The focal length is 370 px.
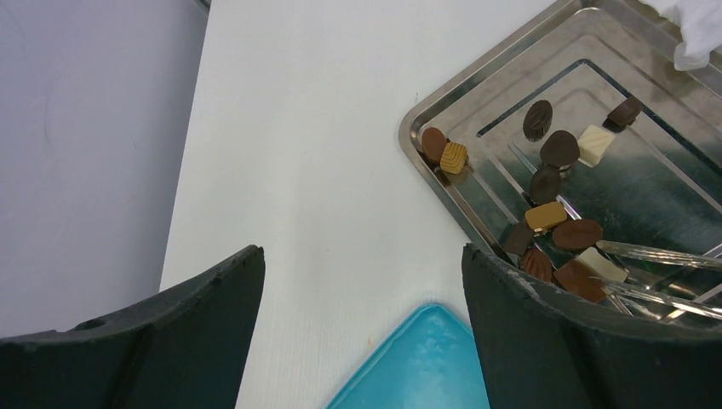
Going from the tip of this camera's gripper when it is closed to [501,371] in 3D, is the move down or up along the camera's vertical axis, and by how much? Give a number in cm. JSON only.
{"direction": "down", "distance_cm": 2.9}

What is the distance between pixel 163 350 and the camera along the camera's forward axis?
74 mm

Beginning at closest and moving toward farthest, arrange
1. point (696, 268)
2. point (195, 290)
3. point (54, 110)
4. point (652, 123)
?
1. point (195, 290)
2. point (696, 268)
3. point (652, 123)
4. point (54, 110)

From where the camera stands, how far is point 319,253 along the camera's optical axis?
395 millimetres

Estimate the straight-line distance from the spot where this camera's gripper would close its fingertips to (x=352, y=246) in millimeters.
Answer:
237

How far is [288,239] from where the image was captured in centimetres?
41.3

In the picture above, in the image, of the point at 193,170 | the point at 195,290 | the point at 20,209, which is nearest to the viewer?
the point at 195,290

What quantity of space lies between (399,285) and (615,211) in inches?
7.85

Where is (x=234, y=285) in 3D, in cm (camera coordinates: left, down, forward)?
(4.1, 2.5, 11.3)

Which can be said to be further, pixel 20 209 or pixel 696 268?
pixel 20 209

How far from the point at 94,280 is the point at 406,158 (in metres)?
0.385

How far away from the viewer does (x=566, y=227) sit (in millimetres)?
307

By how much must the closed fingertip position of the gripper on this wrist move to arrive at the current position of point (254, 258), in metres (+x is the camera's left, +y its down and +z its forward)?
(0.039, 0.001, -0.015)

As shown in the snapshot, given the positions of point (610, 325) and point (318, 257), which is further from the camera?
point (318, 257)

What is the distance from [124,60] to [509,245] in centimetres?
51.2

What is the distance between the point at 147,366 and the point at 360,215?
1.064 feet

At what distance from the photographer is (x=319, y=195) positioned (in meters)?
0.414

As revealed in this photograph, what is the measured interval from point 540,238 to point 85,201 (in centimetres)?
48.5

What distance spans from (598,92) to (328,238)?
299mm

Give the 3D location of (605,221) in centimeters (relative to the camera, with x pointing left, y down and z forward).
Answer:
(-20.4, 1.4, 31.2)

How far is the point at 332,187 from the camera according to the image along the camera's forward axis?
0.411m

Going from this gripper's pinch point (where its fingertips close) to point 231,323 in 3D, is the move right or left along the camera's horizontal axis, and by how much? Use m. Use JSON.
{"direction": "left", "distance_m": 0.039}

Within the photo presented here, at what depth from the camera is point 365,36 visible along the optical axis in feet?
1.483

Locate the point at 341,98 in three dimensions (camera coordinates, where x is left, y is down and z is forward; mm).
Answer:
(30, -128, 439)

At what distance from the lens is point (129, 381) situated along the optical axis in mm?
64

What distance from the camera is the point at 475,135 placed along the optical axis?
0.371 metres

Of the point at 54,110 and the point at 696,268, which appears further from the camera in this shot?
the point at 54,110
